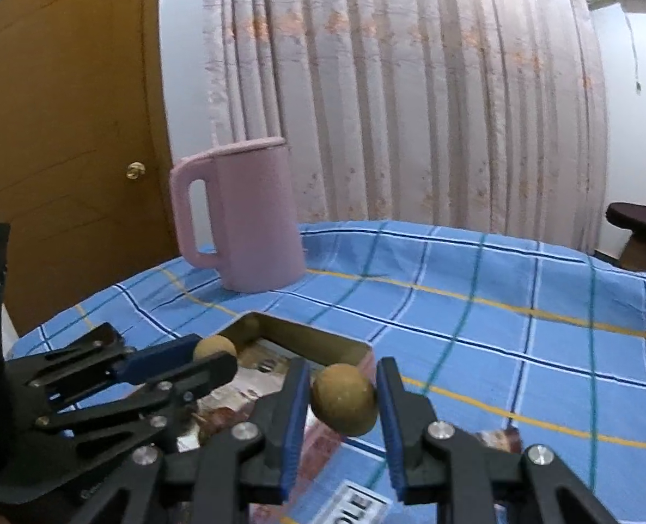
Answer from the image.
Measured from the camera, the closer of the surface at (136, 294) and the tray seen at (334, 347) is the tray seen at (334, 347).
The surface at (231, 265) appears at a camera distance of forty-eight centimetres.
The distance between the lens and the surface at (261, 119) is ninety-seven centimetres.
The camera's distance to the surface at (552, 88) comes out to one hundred forty centimetres.
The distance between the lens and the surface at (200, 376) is fifteen centimetres.
